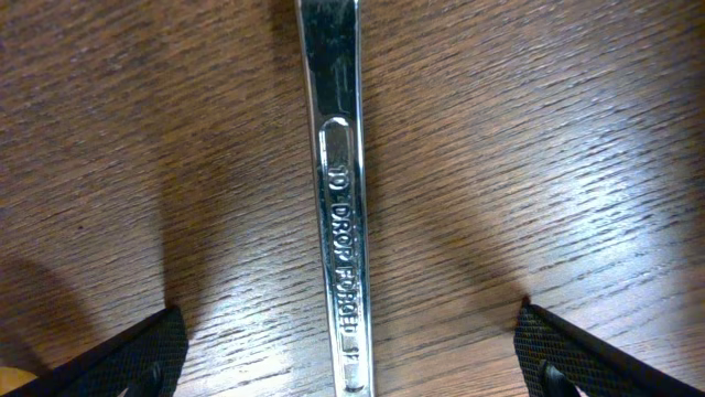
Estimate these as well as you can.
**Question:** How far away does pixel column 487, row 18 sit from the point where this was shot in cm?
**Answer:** It's about 6.5 centimetres away.

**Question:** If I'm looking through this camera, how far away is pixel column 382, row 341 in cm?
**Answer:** Approximately 10.0 centimetres.

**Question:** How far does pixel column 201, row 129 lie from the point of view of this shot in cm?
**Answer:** Close to 7.4 centimetres.

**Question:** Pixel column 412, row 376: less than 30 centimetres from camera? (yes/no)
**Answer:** yes

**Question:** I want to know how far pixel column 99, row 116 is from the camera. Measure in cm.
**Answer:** About 7.3 centimetres.

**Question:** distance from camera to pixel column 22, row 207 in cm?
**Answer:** Its depth is about 8.2 centimetres.

